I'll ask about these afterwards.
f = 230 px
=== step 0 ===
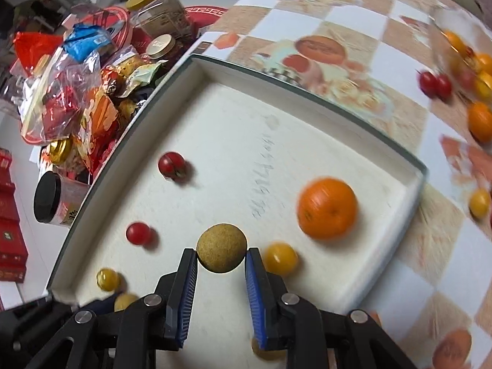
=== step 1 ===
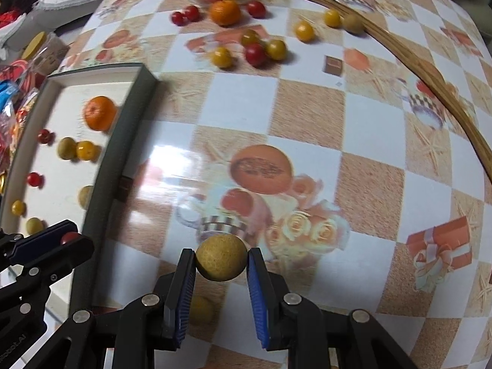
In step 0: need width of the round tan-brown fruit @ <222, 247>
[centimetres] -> 2.7
